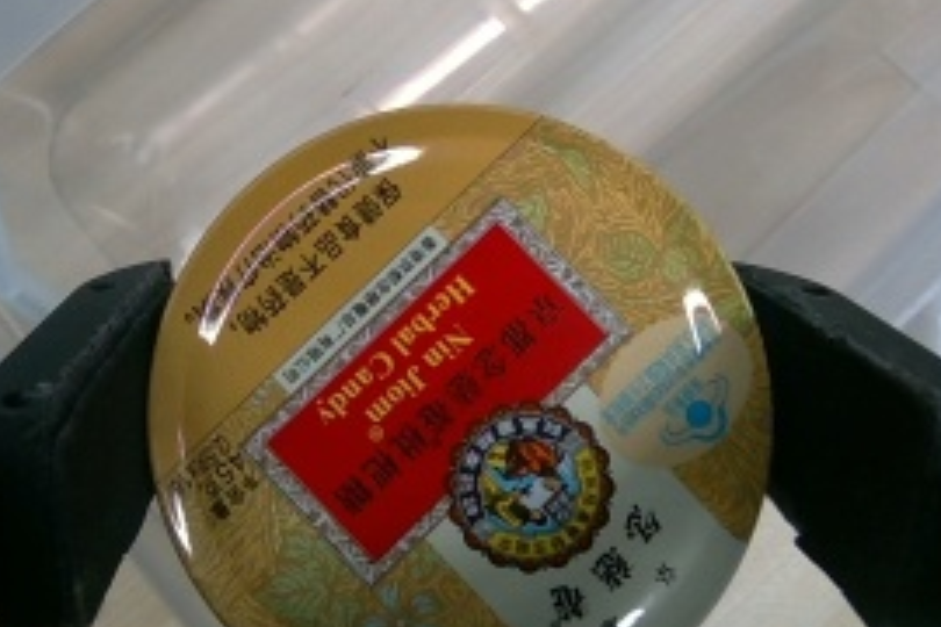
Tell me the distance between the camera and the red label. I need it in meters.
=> Roughly 0.079 m.
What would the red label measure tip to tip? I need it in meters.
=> Roughly 0.033 m.
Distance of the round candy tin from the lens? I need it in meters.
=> Roughly 0.078 m.
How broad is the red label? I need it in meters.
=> Roughly 0.013 m.
